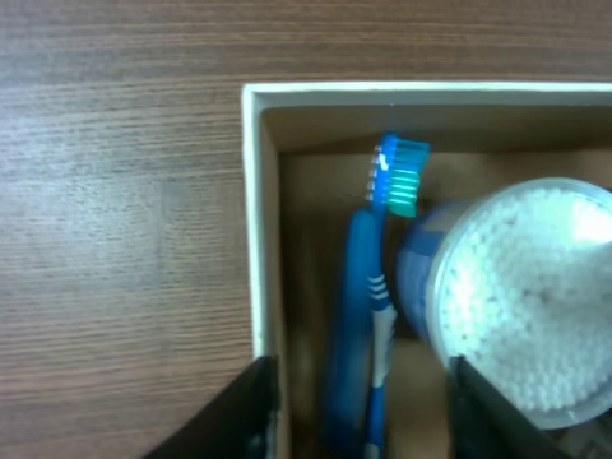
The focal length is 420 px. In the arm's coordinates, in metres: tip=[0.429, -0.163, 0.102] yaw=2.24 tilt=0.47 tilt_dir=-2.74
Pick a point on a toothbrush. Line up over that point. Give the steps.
Toothbrush: at (399, 158)
Going straight down, the gripper lands at: (333, 297)
Error right in the image: about 0.020 m
Error up in the image: about 0.059 m
Image right, in the arm's axes = (cos(yaw), sin(yaw)) = (cos(2.24), sin(2.24)) = (-0.620, 0.784)
Image up, in the arm's axes = (-sin(yaw), cos(yaw)) = (-0.784, -0.620)
Move = error right * image right + error up * image up = 0.020 * (-0.620, 0.784) + 0.059 * (-0.784, -0.620) = (-0.059, -0.021) m
Target = tip + move = (0.429, -0.163) + (-0.059, -0.021) = (0.370, -0.184) m
Length of the move = sqrt((-0.059)^2 + (-0.021)^2) = 0.063 m
Lined up before moving (within 0.02 m)? 0.063 >= 0.02, so no
